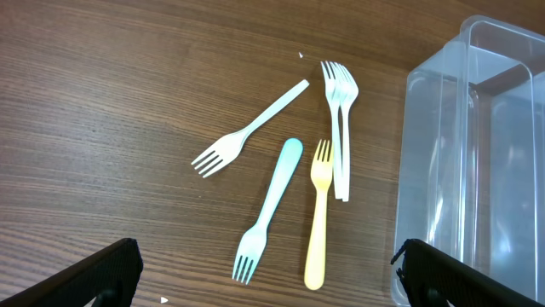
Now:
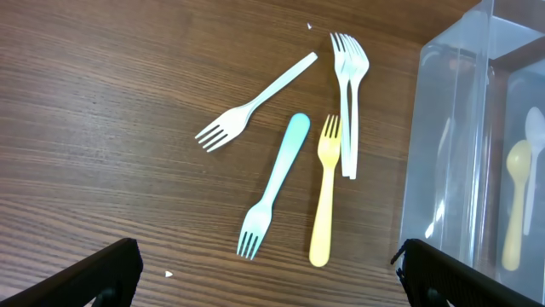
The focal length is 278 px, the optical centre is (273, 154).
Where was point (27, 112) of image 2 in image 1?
[28, 140]
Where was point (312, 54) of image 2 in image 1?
[304, 81]
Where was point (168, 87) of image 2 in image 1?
[165, 114]
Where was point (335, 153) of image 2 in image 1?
[327, 177]
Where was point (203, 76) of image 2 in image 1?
[200, 103]
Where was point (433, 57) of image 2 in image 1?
[419, 82]
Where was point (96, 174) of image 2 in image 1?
[94, 200]
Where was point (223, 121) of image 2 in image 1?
[219, 147]
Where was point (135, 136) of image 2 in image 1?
[133, 163]
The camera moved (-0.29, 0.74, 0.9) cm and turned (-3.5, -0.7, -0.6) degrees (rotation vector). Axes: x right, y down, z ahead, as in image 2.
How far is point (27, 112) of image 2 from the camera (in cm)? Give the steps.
Match in image 1: (28, 140)
Lens distortion: small
With the camera's turn undone = (28, 140) rotated by (3.5, 0.7, 0.6) degrees = (33, 121)
Parallax in y = 121 - 112 = 9 px, too small to triangulate
Depth ≈ 25.1 cm
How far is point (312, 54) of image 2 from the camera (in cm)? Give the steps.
Match in image 1: (304, 81)
Lens distortion: small
With the camera's turn undone = (304, 81) rotated by (3.5, 0.7, 0.6) degrees = (309, 63)
Parallax in y = 63 - 54 = 9 px, too small to triangulate
Depth ≈ 31.5 cm
